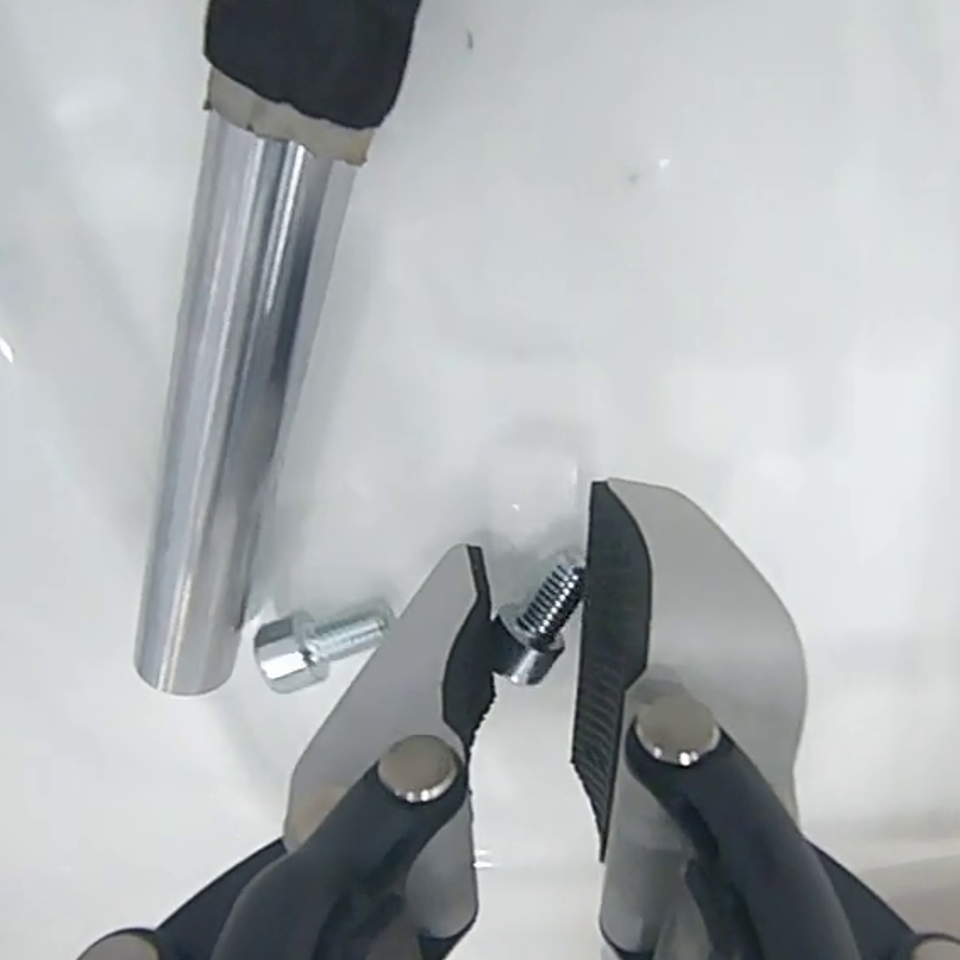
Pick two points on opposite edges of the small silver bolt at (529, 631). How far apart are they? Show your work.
True span ≈ 2.2 cm
Edges: (511, 680), (559, 552)
Apparent span = sqrt((559 - 511)^2 + (680 - 552)^2) = 137 px
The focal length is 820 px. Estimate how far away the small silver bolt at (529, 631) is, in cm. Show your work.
Distance from the camera = focal length * true span / apparent span = 820 * 2.2 / 137 = 13.2 cm
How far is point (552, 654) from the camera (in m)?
0.135
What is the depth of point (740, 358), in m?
0.114
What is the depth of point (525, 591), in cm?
13.9
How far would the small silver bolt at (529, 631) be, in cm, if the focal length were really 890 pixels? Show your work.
Distance from the camera = focal length * true span / apparent span = 890 * 2.2 / 137 = 14.3 cm
